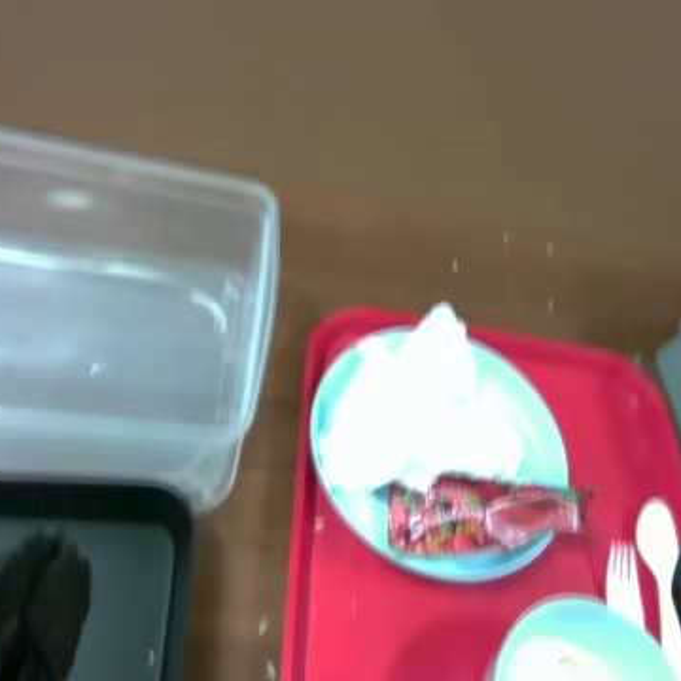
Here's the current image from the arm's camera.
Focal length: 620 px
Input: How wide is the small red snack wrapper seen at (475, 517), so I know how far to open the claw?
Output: 0.04 m
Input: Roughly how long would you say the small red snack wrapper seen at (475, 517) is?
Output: 0.13 m
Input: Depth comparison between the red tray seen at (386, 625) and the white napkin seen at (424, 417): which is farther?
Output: the white napkin
